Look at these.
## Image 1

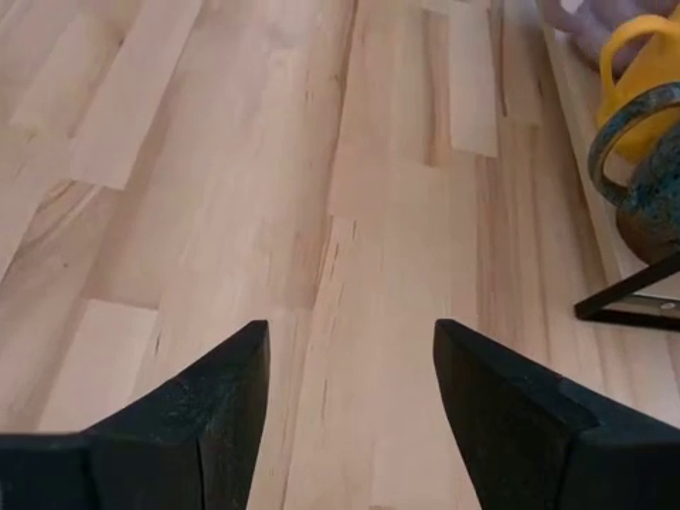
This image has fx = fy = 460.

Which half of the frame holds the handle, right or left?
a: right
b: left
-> a
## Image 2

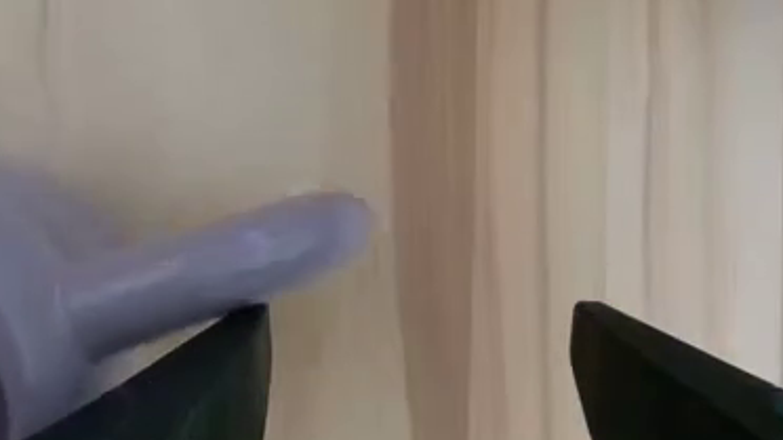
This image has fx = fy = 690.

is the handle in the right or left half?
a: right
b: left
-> b
